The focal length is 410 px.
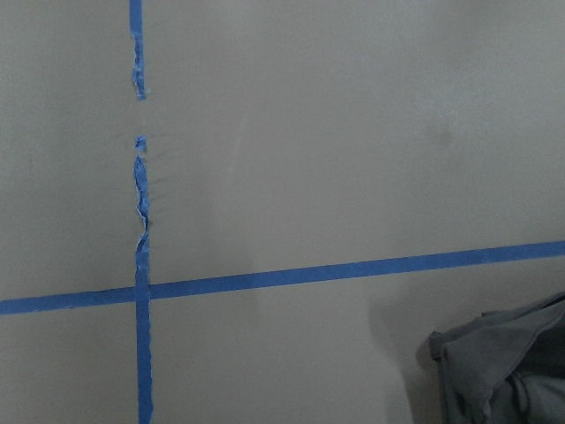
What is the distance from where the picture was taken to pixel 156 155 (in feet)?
0.995

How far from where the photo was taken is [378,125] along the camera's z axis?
30.5cm

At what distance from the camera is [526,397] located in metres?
0.243

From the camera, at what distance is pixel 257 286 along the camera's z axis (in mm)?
280

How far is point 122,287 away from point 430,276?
0.211m

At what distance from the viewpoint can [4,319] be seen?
0.916ft

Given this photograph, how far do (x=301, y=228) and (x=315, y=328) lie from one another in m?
0.068

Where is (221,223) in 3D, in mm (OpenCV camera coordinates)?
(-44, 6, 291)

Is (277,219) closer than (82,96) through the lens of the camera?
Yes

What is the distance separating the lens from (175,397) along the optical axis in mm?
266

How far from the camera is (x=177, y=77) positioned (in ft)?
1.040

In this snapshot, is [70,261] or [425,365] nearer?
[425,365]

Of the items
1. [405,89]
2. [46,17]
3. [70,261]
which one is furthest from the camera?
[46,17]

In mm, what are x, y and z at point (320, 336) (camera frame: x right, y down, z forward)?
(25, 81, 272)

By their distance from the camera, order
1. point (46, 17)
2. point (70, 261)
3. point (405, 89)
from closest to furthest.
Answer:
point (70, 261) → point (405, 89) → point (46, 17)

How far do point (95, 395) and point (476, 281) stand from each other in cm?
26.4

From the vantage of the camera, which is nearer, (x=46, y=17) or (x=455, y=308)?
(x=455, y=308)

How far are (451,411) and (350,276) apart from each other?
10.3 cm

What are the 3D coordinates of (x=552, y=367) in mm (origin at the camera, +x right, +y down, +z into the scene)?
(167, 95, 254)

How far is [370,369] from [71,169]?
0.833ft

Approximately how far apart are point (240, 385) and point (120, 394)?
0.079m

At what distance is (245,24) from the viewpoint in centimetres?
32.6

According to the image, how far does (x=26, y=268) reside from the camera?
286 millimetres
